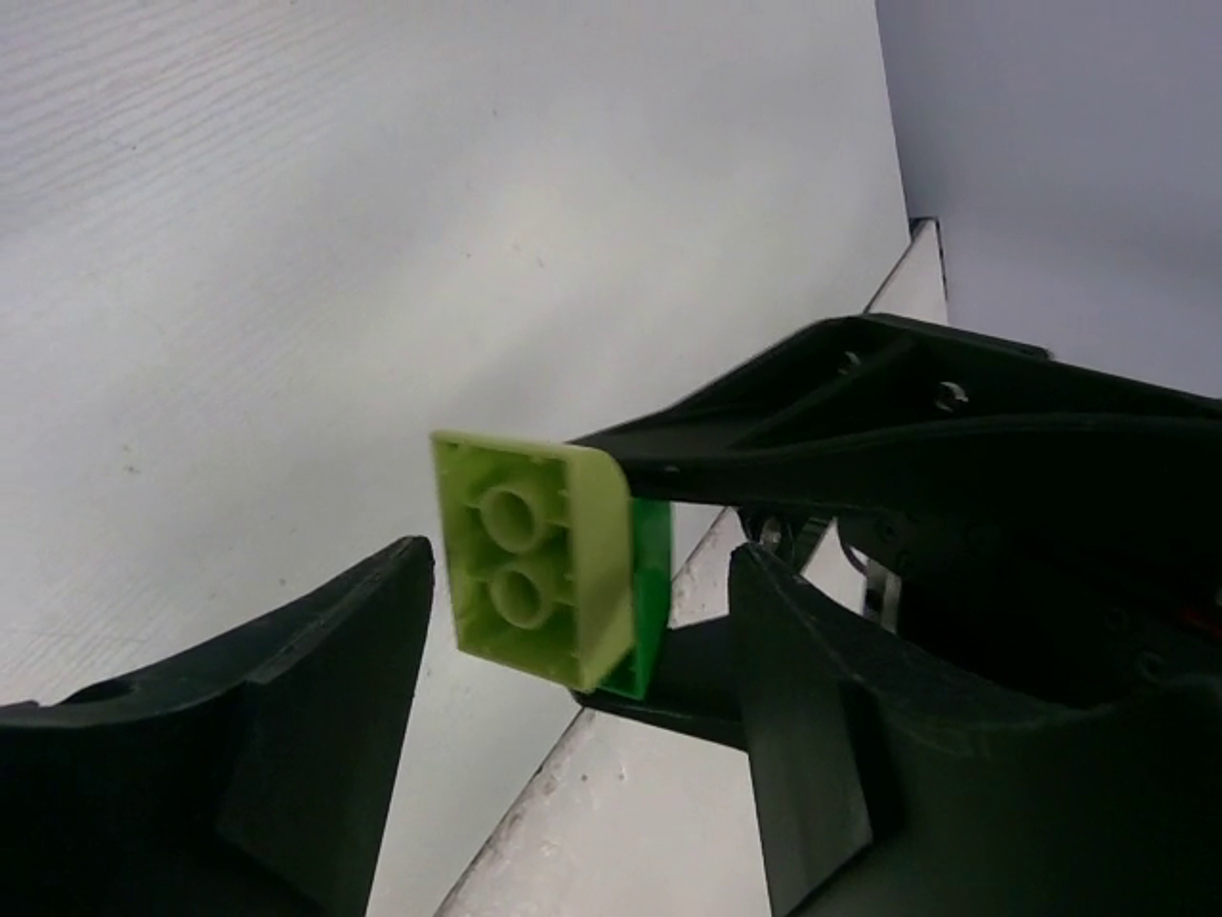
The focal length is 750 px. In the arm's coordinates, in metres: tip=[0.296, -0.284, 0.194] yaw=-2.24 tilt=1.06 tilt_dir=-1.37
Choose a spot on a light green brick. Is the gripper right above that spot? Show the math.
Light green brick: at (522, 579)
Going straight down, the gripper lands at: (575, 555)
Offset right in the picture ≈ -0.019 m
Offset up in the picture ≈ 0.000 m
Picture right, in the arm's axes = (cos(yaw), sin(yaw)) = (cos(-2.24), sin(-2.24)) = (-0.620, -0.784)
Picture up, in the arm's axes = (-sin(yaw), cos(yaw)) = (0.784, -0.620)
Move = offset right * picture right + offset up * picture up = -0.019 * (-0.620, -0.784) + 0.000 * (0.784, -0.620) = (0.012, 0.015) m
Goal = tip + move = (0.296, -0.284) + (0.012, 0.015) = (0.308, -0.269) m
Distance to move = sqrt(0.012^2 + 0.015^2) = 0.019 m
Lined up (within 0.02 m)? 0.019 < 0.02, so yes
